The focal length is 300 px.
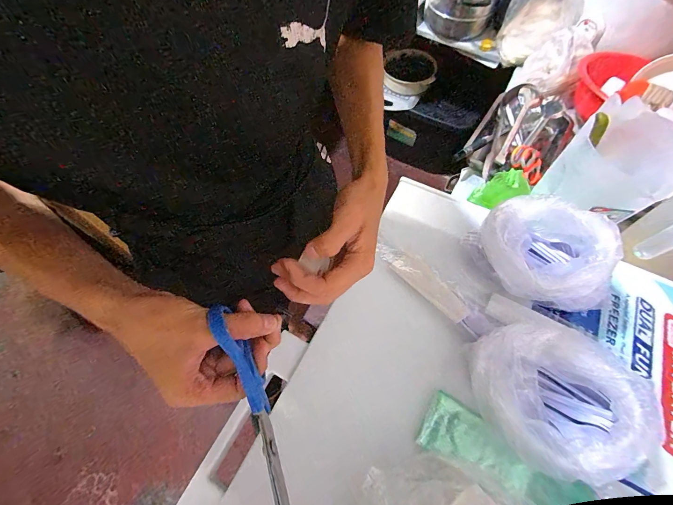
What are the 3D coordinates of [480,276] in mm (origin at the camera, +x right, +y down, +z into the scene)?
(222, 37, 465)

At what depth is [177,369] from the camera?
0.790ft

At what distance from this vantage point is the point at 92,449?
111.8 centimetres

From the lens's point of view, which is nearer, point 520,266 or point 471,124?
point 520,266

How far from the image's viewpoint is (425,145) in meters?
1.40

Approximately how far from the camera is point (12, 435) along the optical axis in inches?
46.01

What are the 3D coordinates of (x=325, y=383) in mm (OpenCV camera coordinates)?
(-15, 179, 418)

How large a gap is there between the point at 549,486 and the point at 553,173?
19.46 inches

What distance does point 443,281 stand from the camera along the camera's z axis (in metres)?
0.45

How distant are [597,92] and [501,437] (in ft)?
2.69

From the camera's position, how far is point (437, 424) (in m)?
0.38

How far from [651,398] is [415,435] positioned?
0.25 metres

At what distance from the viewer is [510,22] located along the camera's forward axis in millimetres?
918

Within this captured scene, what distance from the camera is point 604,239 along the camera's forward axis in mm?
378

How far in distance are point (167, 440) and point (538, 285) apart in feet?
4.26

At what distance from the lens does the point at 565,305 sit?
41.7 cm

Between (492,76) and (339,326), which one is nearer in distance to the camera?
(339,326)

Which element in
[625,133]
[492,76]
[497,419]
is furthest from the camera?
[492,76]

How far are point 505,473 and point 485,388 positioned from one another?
0.11 m

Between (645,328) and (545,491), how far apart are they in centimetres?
28.3

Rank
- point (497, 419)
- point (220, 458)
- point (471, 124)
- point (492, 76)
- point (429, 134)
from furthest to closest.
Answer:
point (429, 134) > point (471, 124) > point (492, 76) > point (220, 458) > point (497, 419)

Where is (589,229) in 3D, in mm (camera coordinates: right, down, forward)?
(330, -30, 390)

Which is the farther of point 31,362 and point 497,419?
point 31,362
